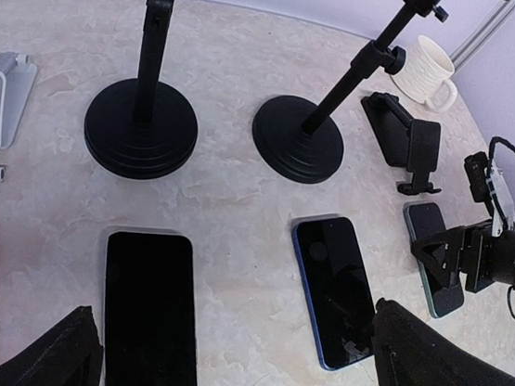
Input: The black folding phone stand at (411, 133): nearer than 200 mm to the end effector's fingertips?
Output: No.
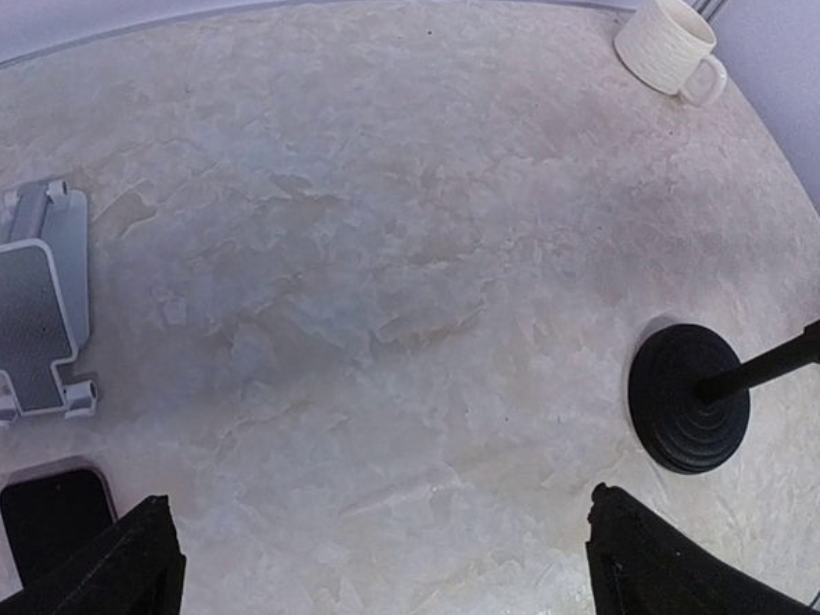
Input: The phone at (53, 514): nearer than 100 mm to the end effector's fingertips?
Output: No.
